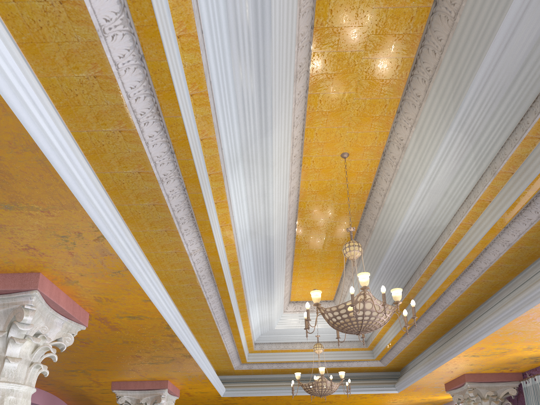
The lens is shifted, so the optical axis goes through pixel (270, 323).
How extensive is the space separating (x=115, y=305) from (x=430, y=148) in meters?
3.45

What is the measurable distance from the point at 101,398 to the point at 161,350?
465 centimetres

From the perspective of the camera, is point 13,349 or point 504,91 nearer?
point 504,91

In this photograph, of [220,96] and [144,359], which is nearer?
[220,96]

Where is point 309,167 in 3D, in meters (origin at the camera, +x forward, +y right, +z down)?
(5.22, 0.45, -1.81)

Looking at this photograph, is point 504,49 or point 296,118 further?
point 296,118

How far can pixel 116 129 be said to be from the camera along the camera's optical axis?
301 centimetres

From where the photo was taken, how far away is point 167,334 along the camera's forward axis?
557 centimetres

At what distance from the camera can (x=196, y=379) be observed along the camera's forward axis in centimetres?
834

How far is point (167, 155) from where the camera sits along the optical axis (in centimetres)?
337

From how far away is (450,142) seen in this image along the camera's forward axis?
163 inches

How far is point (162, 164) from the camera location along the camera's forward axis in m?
3.42

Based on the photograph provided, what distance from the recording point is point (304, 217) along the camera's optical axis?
20.5 ft

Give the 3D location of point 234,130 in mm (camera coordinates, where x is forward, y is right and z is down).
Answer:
(3857, -300, -1652)

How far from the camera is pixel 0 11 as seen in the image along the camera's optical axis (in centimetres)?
223

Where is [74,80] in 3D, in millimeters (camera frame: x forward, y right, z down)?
(2628, -1137, -1414)

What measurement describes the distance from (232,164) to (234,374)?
695 centimetres

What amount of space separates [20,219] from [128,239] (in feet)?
2.47

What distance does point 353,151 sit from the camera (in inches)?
196

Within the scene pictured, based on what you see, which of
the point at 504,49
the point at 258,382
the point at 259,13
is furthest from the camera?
the point at 258,382

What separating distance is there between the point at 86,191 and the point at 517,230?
3.96 m

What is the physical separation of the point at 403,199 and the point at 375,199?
0.56 m

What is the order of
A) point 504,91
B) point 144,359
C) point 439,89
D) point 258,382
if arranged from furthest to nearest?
point 258,382, point 144,359, point 439,89, point 504,91
